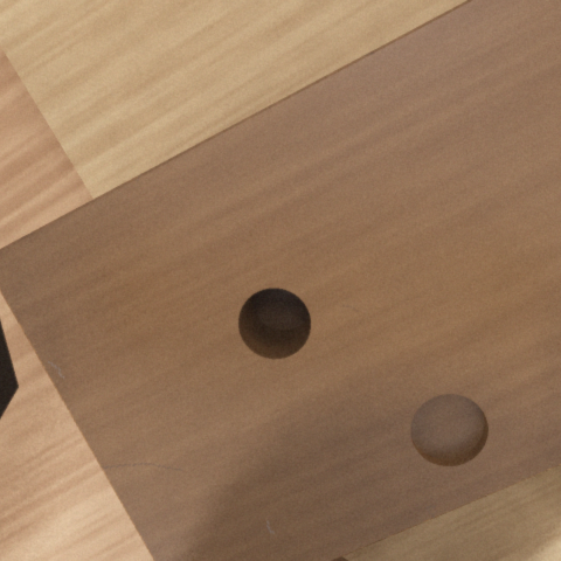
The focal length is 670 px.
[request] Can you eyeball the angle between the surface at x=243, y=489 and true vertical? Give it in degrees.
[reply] About 90°.
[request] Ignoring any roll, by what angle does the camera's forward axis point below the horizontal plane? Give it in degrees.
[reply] About 79°.
